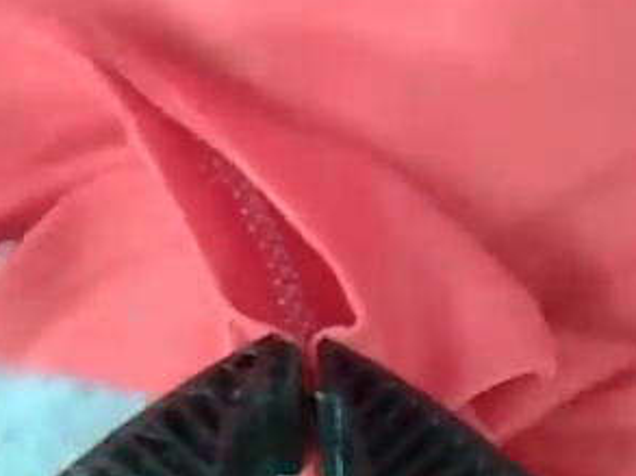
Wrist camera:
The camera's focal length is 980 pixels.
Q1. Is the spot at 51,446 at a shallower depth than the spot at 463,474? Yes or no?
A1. No

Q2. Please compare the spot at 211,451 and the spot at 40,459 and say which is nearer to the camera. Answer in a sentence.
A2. Checking the spot at 211,451 against the spot at 40,459, the one with less depth is the spot at 211,451.

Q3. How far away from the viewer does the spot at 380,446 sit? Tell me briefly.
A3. The spot at 380,446 is at a depth of 11.0 cm.

